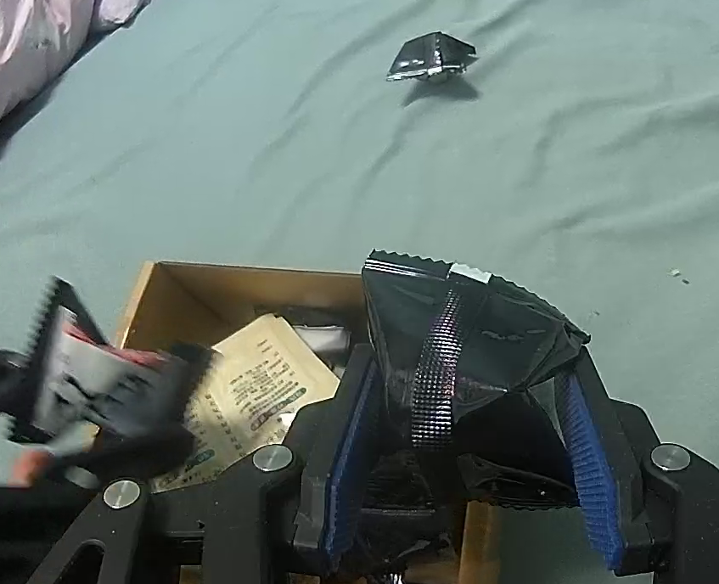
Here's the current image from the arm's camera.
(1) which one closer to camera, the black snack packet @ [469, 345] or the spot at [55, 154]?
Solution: black snack packet @ [469, 345]
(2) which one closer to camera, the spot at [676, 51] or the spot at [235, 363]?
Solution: spot at [235, 363]
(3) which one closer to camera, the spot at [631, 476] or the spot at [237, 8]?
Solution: spot at [631, 476]
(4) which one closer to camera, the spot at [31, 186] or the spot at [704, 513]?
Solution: spot at [704, 513]
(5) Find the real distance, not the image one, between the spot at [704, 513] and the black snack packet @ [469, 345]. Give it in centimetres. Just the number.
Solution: 5.9
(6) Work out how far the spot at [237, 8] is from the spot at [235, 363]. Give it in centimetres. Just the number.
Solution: 52.4
